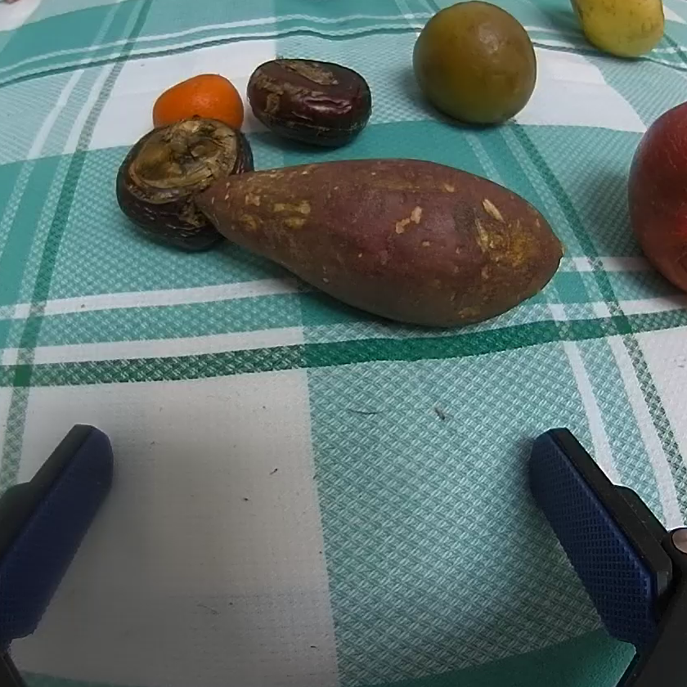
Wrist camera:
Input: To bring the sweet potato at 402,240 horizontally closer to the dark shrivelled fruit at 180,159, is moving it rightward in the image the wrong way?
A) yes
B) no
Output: A
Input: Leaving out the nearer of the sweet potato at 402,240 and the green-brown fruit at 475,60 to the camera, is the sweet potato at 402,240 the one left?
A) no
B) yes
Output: A
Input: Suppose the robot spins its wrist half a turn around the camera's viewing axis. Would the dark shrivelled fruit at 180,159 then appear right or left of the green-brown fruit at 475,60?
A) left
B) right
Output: B
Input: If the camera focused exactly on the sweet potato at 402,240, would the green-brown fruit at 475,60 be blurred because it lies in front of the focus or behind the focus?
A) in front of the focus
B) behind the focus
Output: B
